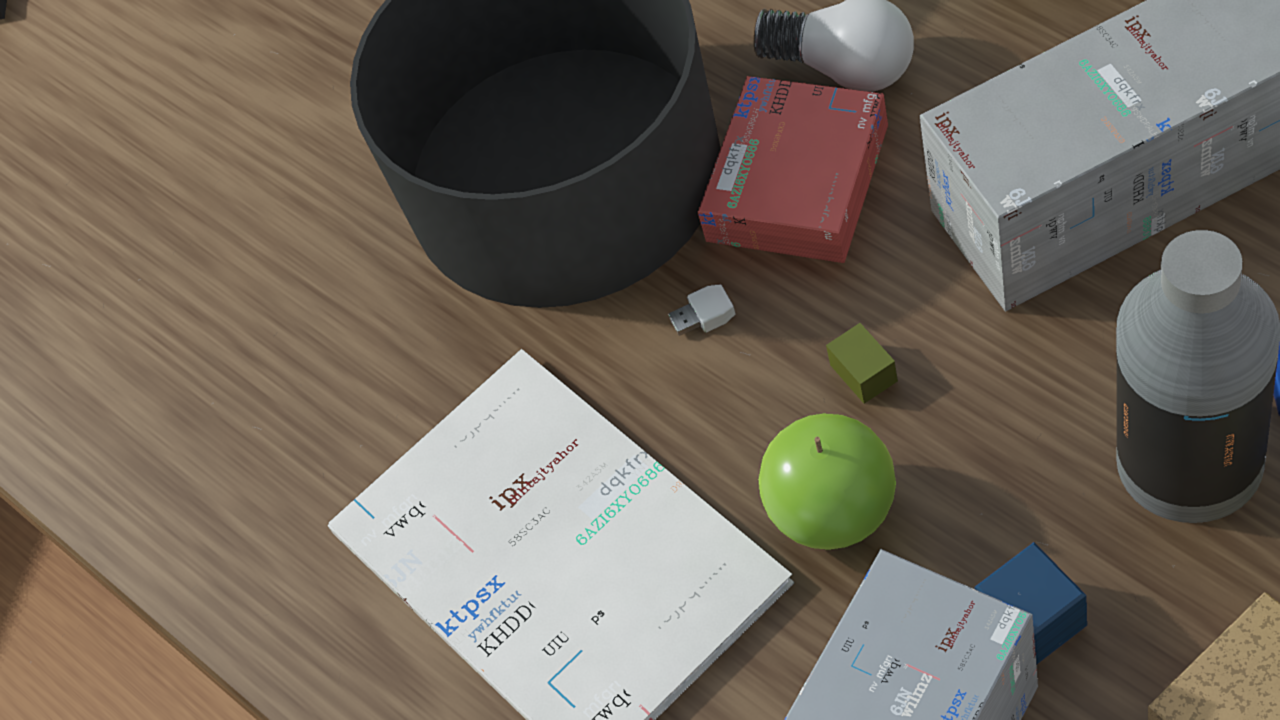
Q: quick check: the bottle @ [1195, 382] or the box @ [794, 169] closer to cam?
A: bottle
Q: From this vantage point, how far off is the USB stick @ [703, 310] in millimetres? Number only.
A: 1024
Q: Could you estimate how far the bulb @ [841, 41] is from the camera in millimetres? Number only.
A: 1054
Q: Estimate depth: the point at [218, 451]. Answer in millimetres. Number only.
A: 1046
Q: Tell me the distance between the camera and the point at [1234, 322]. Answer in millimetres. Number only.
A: 826
